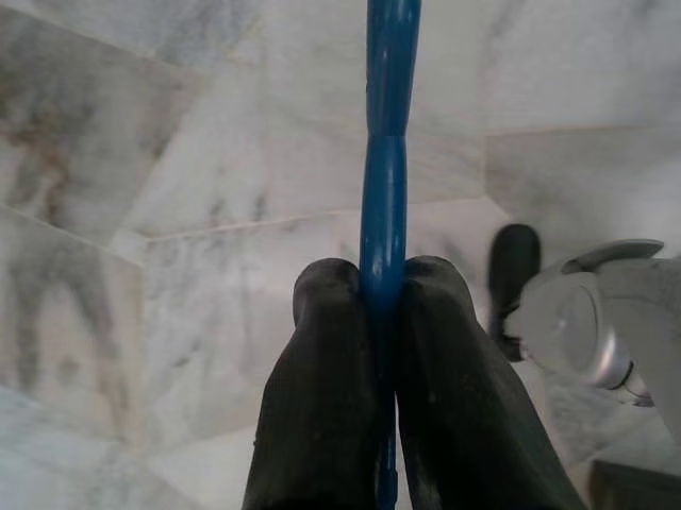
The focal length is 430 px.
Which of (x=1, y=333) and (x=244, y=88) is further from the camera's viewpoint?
(x=1, y=333)

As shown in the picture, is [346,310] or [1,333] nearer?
[346,310]

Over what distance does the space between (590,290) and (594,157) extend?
0.408m

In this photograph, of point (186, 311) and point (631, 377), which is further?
point (186, 311)

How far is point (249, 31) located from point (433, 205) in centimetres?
37.5

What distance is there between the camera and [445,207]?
0.619 meters

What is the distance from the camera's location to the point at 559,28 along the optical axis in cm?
56.7

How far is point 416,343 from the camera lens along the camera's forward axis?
0.070 metres

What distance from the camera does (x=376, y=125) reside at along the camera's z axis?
86 millimetres

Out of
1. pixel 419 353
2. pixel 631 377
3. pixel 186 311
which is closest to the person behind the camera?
pixel 419 353

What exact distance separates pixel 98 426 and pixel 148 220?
1.251 feet

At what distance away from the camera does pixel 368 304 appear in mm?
82

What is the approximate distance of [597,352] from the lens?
27.2 centimetres

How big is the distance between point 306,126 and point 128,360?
49.0 centimetres

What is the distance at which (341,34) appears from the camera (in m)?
0.612

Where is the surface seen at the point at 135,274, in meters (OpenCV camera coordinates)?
(-0.341, 0.027, 0.700)

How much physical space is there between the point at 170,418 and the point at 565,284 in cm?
66.0

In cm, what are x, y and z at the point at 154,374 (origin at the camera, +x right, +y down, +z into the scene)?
(-31.7, 19.6, 71.7)

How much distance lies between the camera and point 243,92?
25.14 inches

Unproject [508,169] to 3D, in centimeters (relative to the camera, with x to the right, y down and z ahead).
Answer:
(23.4, -12.6, 60.5)

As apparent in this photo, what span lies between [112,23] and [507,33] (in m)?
0.592

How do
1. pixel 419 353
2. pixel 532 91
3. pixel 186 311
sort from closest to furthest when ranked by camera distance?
1. pixel 419 353
2. pixel 532 91
3. pixel 186 311

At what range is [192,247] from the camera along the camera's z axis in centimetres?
67.9
